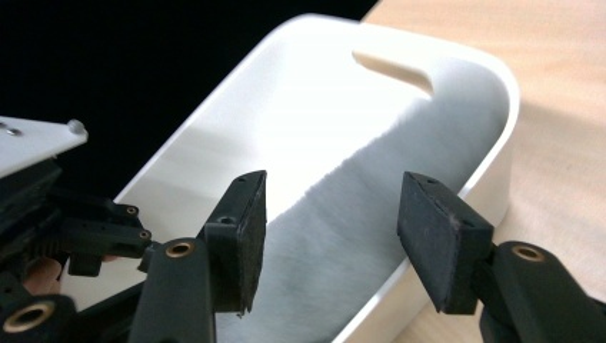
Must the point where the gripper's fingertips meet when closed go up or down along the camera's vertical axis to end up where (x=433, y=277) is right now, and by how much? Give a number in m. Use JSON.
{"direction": "down", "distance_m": 0.021}

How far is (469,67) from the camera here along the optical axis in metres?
0.137

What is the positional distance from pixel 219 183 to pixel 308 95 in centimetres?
10.9

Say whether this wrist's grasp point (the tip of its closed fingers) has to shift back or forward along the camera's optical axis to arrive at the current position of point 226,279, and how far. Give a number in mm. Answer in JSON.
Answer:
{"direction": "back", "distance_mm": 40}

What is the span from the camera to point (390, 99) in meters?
0.226

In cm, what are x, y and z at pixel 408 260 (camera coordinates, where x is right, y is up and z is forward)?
(3.0, -2.5, 8.8)

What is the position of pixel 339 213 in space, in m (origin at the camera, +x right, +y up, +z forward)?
(0.029, -0.033, 0.243)

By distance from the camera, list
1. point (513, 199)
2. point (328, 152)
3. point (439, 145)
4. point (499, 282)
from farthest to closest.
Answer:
point (328, 152) > point (439, 145) > point (513, 199) > point (499, 282)

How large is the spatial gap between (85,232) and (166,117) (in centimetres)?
59.5

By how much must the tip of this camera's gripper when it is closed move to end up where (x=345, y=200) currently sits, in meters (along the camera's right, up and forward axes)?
(0.025, -0.017, 0.132)

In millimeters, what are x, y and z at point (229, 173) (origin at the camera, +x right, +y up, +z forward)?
(-64, -2, 272)

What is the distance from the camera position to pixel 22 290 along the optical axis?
0.488 feet

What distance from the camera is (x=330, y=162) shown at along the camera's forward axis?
26.9cm

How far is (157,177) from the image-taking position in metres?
0.249

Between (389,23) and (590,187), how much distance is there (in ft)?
0.792

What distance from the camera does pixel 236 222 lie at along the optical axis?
0.071 metres

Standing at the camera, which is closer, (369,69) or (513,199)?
(513,199)

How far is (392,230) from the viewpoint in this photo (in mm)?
216

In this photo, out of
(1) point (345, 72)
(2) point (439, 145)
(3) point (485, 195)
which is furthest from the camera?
(1) point (345, 72)

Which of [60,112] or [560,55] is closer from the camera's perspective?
[560,55]

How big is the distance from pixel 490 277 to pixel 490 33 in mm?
259

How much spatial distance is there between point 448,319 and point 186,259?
0.164 m

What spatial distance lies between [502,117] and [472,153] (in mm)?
58

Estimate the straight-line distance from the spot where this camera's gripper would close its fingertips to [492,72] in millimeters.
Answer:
85

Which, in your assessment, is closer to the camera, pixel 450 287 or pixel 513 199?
pixel 450 287

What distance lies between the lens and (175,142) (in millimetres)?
245

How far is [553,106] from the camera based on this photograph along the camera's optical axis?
199mm
